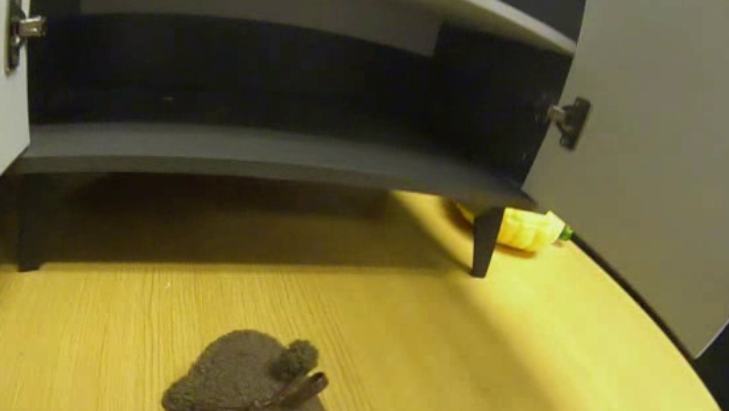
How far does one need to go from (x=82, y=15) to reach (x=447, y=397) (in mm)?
594

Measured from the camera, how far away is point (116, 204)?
0.402m

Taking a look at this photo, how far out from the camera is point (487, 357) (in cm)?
35.4

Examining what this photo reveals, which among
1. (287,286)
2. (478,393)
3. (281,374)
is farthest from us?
(287,286)

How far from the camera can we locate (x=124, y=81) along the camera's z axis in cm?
44.4

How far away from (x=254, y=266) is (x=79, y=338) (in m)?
0.175

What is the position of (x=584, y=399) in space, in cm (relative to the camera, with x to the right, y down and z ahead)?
(23.6, 19.0, 34.0)

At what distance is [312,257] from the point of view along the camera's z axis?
16.31 inches

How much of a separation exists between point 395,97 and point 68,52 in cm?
44.4

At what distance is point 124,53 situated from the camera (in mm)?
431

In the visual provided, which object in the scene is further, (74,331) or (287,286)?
(287,286)

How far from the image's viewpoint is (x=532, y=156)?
0.426 m

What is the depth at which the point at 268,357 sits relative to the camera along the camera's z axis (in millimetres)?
206

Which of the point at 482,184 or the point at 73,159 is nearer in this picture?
the point at 73,159

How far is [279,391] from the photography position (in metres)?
0.182

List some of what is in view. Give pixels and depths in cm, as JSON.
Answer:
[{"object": "wooden floor", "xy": [27, 385], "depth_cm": 17.8}, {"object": "shoe cabinet", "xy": [264, 153], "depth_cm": 30.9}]

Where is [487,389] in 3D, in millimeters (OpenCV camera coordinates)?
(114, 163, 316)

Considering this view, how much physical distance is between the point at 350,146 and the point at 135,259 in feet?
0.749
